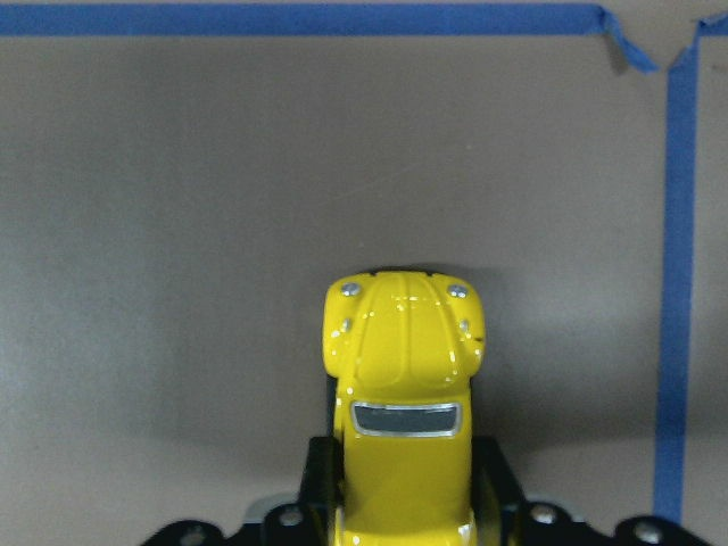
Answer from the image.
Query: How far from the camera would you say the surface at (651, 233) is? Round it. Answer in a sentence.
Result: The surface at (651, 233) appears at a camera distance of 17 centimeters.
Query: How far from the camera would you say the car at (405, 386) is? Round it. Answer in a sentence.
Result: The car at (405, 386) appears at a camera distance of 14 centimeters.
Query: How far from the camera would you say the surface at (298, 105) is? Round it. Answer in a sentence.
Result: The surface at (298, 105) appears at a camera distance of 17 centimeters.
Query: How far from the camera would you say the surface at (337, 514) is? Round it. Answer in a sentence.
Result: The surface at (337, 514) appears at a camera distance of 14 centimeters.
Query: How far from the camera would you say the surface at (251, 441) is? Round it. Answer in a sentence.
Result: The surface at (251, 441) appears at a camera distance of 18 centimeters.
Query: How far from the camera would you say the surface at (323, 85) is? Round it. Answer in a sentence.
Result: The surface at (323, 85) appears at a camera distance of 17 centimeters.
